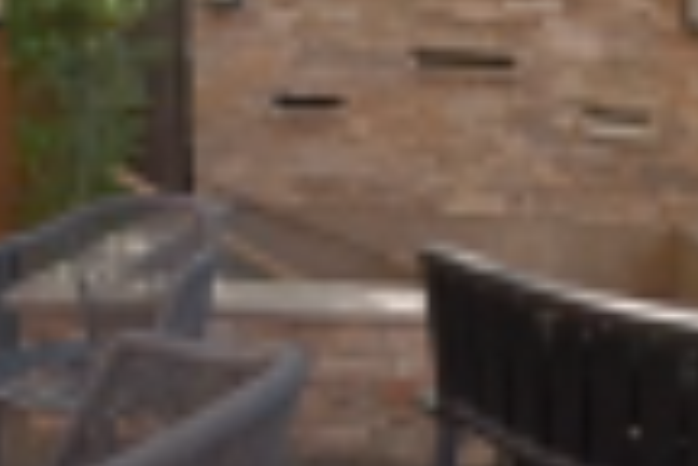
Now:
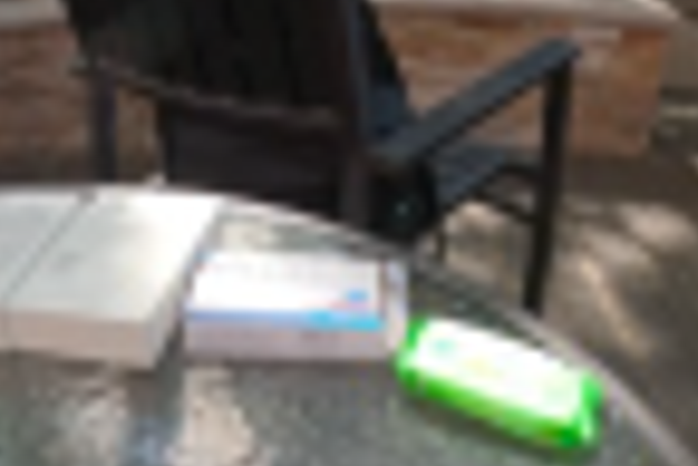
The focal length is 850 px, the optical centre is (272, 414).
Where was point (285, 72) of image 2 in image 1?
[674, 463]
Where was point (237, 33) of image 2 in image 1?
[636, 420]
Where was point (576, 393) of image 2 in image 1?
out of view
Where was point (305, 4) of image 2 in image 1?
out of view
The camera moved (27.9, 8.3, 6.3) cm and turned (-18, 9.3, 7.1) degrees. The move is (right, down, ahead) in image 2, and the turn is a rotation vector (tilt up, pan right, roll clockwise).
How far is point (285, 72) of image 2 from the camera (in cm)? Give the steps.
Match in image 1: (674, 463)
Lens distortion: too large to triangulate
Estimated depth ≈ 84.7 cm
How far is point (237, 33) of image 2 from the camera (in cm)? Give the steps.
Match in image 1: (636, 420)
Lens distortion: too large to triangulate
Estimated depth ≈ 83.6 cm
